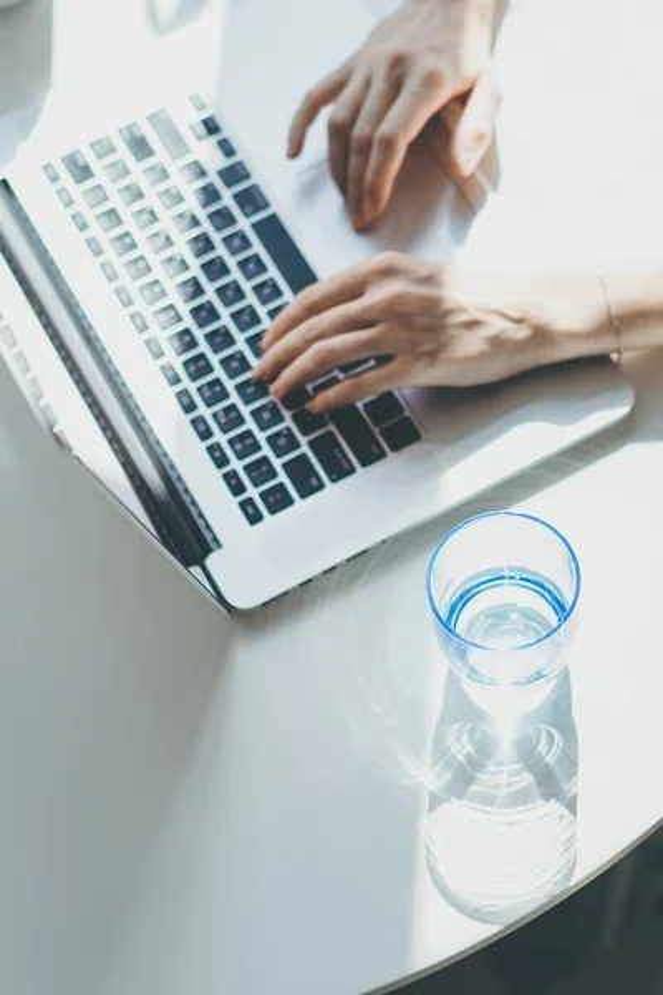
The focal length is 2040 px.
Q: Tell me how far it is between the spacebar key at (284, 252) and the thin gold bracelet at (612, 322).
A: Measured point to point, the spacebar key at (284, 252) and the thin gold bracelet at (612, 322) are 0.22 meters apart.
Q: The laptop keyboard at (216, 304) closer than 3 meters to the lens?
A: Yes
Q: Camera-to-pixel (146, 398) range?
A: Pixel (146, 398) appears at a camera distance of 1.26 meters.
